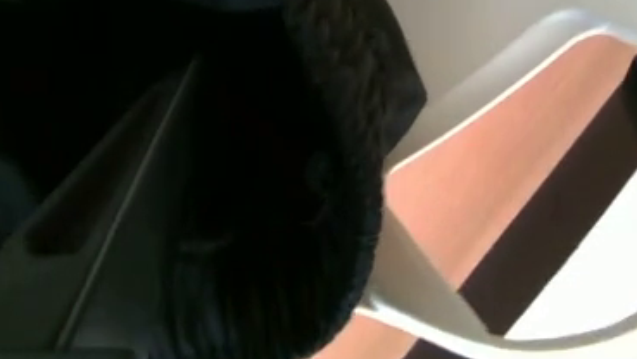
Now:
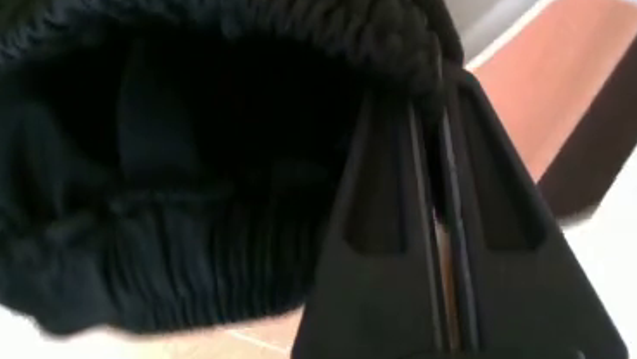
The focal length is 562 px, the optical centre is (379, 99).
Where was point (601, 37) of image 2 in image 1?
[611, 51]
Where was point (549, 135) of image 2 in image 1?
[548, 148]
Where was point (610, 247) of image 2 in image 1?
[601, 272]
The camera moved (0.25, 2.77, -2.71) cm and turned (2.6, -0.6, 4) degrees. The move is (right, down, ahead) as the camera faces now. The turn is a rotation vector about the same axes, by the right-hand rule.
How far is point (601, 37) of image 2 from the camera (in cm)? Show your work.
Match in image 1: (611, 51)
Lens distortion: small
Without the rotation = (611, 51) rotated by (-2.6, 0.6, -4) degrees = (614, 60)
Shift in y = 60 - 37 = 23 px
Pixels from centre = 60 - 99 = -39 px
Depth = (focal length * move down - pixels from centre * move ahead) / shift = (562 * 2.77 - (-39) * (-2.71)) / 23 = (1556.74 - 105.69) / 23 = 1451.05 / 23 = 63.1 cm
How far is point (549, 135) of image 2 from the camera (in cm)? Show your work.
Match in image 1: (548, 148)
Lens distortion: small
Without the rotation = (548, 148) rotated by (-2.6, 0.6, -4) degrees = (559, 162)
Shift in y = 162 - 135 = 27 px
Pixels from centre = 162 - 99 = 63 px
Depth = (focal length * move down - pixels from centre * move ahead) / shift = (562 * 2.77 - 63 * (-2.71)) / 27 = (1556.74 - (-170.73)) / 27 = 1727.47 / 27 = 64.0 cm
